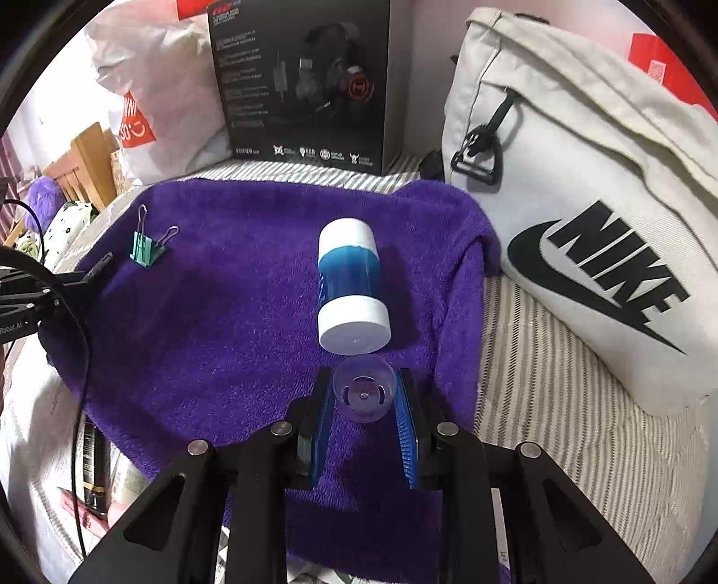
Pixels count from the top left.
Operator: Depth to pixel (342, 113), please. [mm]
Robot: 223 millimetres.
Operator: Please tell me the depth of pixel (227, 337) as seen from the camera. [mm]
Robot: 154 millimetres.
Operator: In terms of distance to the camera, which is greater: pixel (256, 276) or pixel (150, 416)?
Robot: Pixel (256, 276).
Operator: Report the depth value at pixel (221, 395). [mm]
Robot: 133 millimetres.
Operator: Looking at this photo, what's the depth of pixel (308, 373)? [mm]
Robot: 142 millimetres.
Operator: Say the depth of pixel (421, 95). [mm]
Robot: 248 millimetres.
